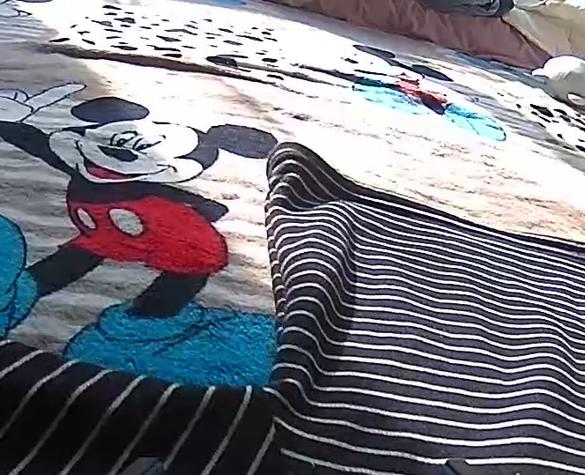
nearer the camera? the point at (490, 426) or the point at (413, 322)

the point at (490, 426)

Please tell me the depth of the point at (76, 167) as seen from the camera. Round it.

38 cm

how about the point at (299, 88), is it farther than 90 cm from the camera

no

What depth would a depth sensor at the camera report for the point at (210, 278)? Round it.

31 cm

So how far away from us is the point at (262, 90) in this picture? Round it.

61 cm

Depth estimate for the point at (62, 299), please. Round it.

27 cm

